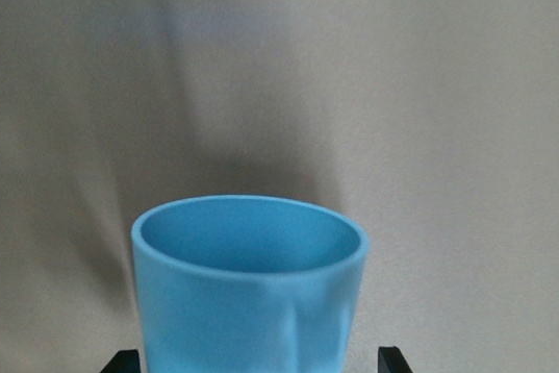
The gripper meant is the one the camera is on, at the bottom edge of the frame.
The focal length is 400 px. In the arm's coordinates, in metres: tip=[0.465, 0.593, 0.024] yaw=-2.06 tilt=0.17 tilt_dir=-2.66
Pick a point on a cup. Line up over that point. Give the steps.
Cup: at (247, 302)
Spot straight below the gripper: (260, 355)
Error right in the picture ≈ -0.006 m
Error up in the picture ≈ 0.045 m
Picture right, in the arm's axes = (cos(yaw), sin(yaw)) = (cos(-2.06), sin(-2.06)) = (-0.470, -0.883)
Picture up, in the arm's axes = (-sin(yaw), cos(yaw)) = (0.883, -0.470)
Move = error right × picture right + error up × picture up = -0.006 × (-0.470, -0.883) + 0.045 × (0.883, -0.470) = (0.043, -0.016) m
Goal = tip + move = (0.465, 0.593) + (0.043, -0.016) = (0.508, 0.577) m
Distance to move = √(0.043² + (-0.016)²) = 0.046 m
Lined up already (within 0.02 m)? 0.046 ≥ 0.02, so no
